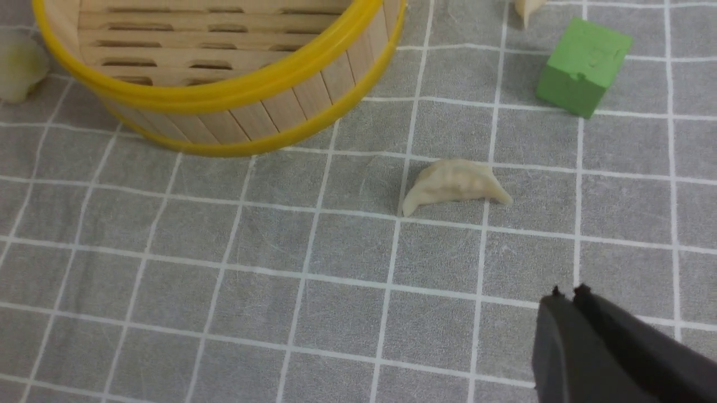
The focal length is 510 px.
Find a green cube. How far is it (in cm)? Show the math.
Pixel: (591, 51)
Endpoints: (553, 51), (612, 81)
Span in the image = √((612 - 553)² + (81 - 51)²) = 66 px
True span ≈ 3.4 cm
Distance from the camera = focal length × true span / span in the image = 510 × 3.4 / 66 = 26.3 cm
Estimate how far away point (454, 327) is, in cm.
26.6
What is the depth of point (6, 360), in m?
0.29
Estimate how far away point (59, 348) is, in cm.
29.1
